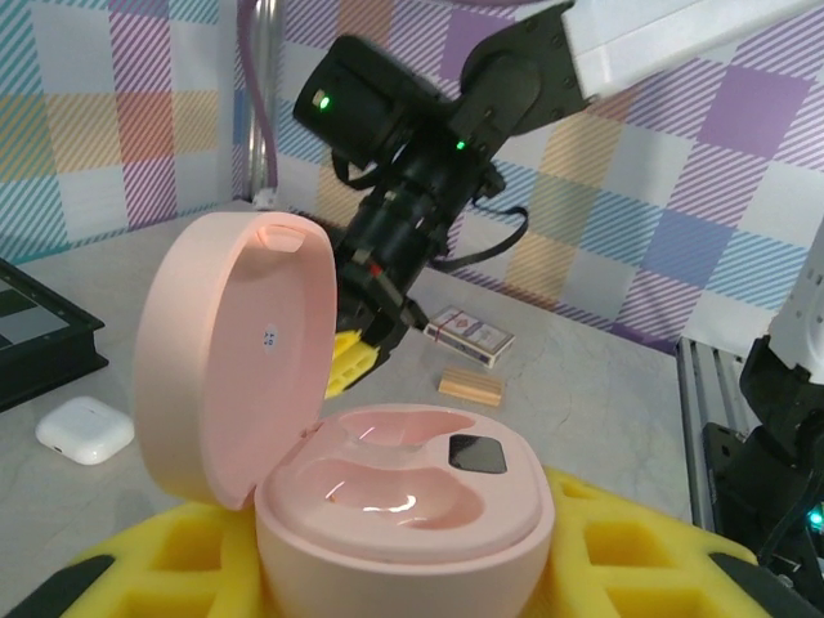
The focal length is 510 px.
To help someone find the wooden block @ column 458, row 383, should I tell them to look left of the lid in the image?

no

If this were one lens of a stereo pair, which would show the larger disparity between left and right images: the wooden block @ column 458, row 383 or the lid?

the lid

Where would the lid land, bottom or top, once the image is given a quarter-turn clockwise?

top

